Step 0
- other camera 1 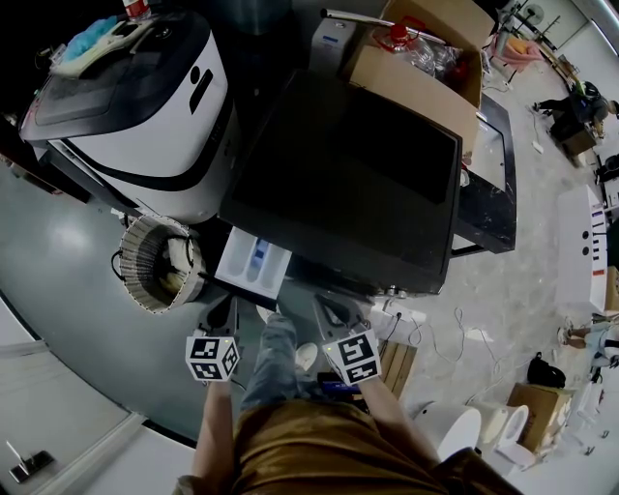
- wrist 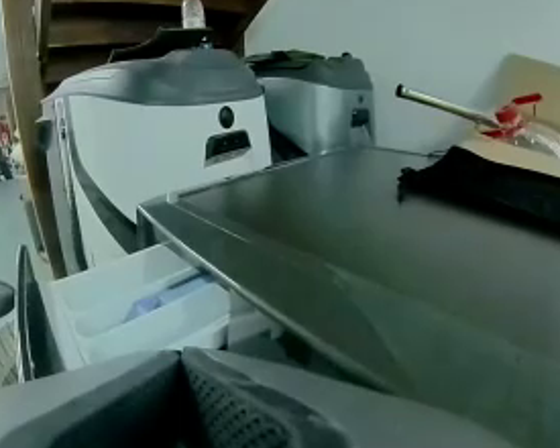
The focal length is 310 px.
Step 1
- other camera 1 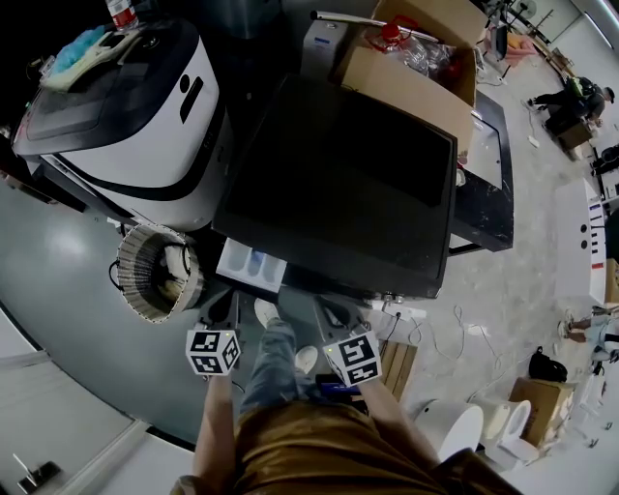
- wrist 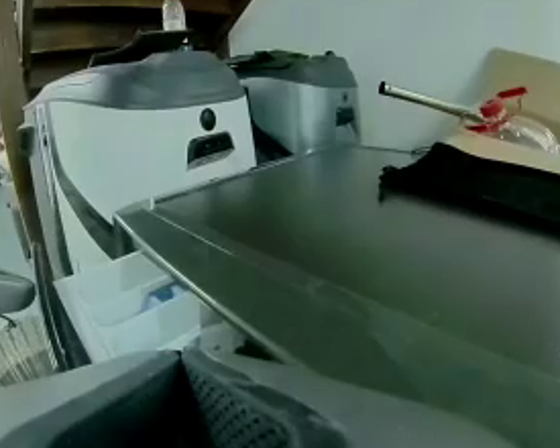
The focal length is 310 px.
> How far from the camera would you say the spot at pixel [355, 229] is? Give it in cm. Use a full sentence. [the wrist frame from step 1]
In camera coordinates, the spot at pixel [355, 229] has a depth of 29.4 centimetres.
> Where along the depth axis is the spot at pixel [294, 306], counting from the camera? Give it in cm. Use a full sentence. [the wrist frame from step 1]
The z-distance from the camera to the spot at pixel [294, 306] is 18.7 centimetres.
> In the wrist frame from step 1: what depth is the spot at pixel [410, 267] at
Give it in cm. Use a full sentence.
The depth of the spot at pixel [410, 267] is 23.2 centimetres.
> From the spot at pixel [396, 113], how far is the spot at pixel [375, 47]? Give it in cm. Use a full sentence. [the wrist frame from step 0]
The distance separating the spot at pixel [396, 113] and the spot at pixel [375, 47] is roughly 32.3 centimetres.
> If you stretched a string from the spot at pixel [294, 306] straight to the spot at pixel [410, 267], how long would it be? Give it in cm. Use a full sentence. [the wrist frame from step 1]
The distance from the spot at pixel [294, 306] to the spot at pixel [410, 267] is 10.0 centimetres.
